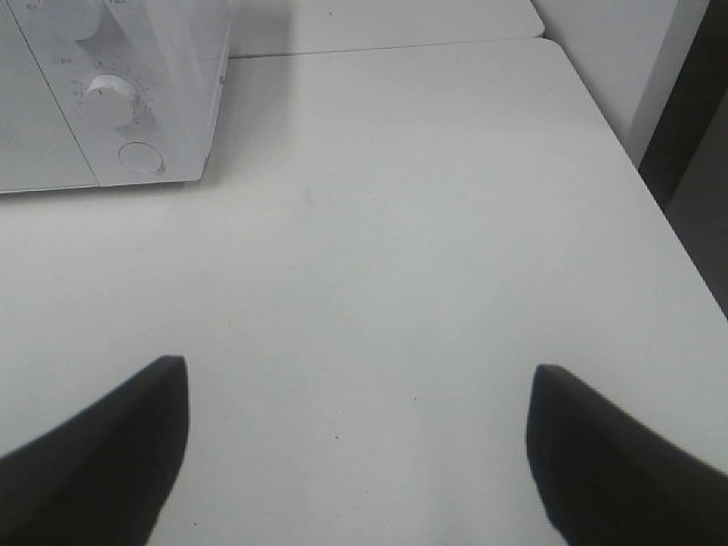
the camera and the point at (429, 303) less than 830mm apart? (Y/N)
Y
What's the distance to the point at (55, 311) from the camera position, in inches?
17.6in
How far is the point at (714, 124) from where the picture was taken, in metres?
0.708m
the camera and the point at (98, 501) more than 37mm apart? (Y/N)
Y
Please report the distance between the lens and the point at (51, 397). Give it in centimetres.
39.6cm
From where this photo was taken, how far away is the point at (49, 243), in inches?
19.6in
